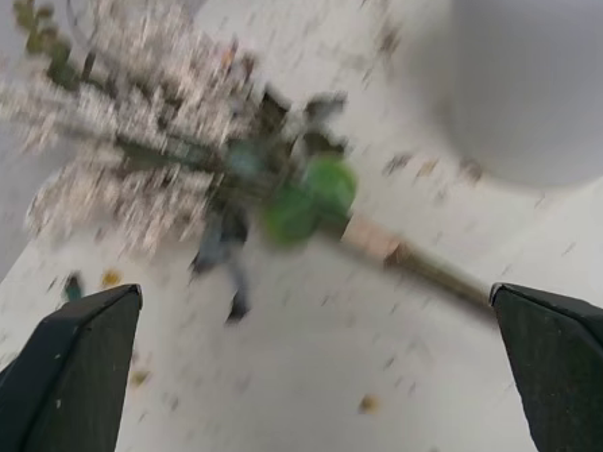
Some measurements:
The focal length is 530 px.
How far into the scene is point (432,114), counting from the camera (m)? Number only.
0.268

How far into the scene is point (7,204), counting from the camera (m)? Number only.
0.306

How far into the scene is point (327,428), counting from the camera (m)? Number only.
0.205

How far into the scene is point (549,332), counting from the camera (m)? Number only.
0.085

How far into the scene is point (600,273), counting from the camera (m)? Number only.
0.213

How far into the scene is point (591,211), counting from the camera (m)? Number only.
0.226

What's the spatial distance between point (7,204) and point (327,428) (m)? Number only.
0.231

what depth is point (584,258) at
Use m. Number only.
0.217

